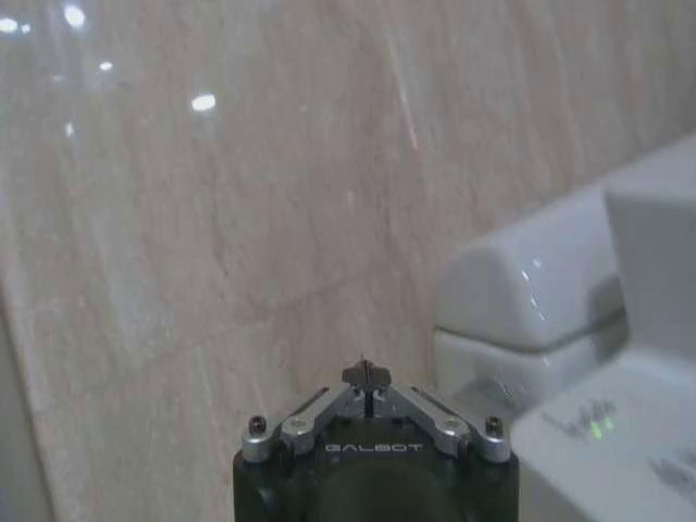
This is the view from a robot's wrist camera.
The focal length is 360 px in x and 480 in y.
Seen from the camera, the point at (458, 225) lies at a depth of three hundred eighty-three millimetres.
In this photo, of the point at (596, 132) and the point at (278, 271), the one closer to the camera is the point at (278, 271).
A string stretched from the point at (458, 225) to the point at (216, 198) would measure two hundred forty-nine millimetres.
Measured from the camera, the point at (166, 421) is two hundred eighty-six millimetres away.
